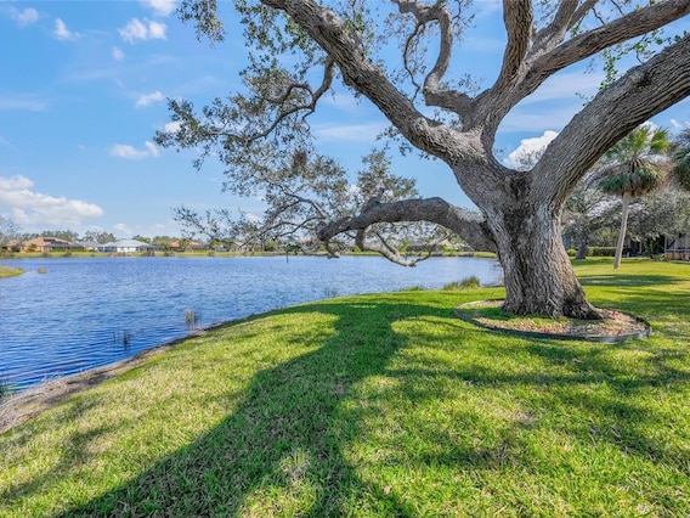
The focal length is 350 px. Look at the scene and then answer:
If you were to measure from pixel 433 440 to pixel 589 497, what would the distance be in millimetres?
836

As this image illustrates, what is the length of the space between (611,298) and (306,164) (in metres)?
7.81

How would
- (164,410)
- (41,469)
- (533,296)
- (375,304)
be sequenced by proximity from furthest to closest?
(375,304)
(533,296)
(164,410)
(41,469)

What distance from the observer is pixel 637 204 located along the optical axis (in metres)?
26.1

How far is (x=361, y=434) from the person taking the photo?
2.40 metres

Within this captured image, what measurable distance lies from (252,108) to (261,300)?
835cm

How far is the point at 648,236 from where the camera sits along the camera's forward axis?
27102 millimetres

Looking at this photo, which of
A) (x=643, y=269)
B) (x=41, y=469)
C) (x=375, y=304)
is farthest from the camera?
(x=643, y=269)

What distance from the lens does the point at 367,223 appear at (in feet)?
22.4

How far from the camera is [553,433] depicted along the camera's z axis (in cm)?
236

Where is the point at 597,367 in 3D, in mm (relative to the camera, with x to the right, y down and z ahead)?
(2406, 1039, 3414)

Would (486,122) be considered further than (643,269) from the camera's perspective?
No

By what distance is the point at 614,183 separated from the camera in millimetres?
18011

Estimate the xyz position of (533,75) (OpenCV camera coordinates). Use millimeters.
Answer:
(3141, -3044, 5933)

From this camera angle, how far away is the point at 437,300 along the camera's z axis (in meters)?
7.82

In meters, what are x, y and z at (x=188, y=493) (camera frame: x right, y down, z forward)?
(-0.88, 1.32, 1.98)

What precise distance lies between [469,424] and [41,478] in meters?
2.79

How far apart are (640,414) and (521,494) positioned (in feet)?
4.51

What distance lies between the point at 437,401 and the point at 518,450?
0.69 meters

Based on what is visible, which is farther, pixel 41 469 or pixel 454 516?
pixel 41 469

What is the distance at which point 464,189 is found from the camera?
5.86 m

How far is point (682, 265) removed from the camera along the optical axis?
1979cm

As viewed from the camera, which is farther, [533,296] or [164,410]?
[533,296]
